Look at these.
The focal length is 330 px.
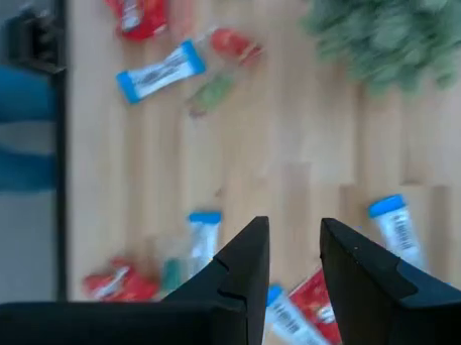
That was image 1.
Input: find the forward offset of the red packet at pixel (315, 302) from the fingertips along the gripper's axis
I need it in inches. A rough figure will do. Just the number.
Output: 7
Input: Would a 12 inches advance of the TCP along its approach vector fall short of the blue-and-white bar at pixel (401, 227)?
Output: no
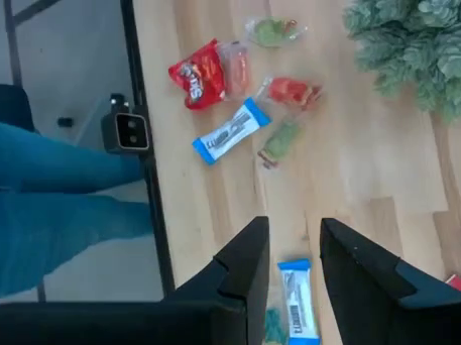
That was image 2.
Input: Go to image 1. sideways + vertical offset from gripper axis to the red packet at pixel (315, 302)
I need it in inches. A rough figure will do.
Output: right: 1 / down: 7
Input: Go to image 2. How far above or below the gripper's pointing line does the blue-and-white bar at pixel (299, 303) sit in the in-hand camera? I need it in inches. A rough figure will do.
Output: down: 7
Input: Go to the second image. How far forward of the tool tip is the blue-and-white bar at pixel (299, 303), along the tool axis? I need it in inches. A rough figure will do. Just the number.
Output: 7
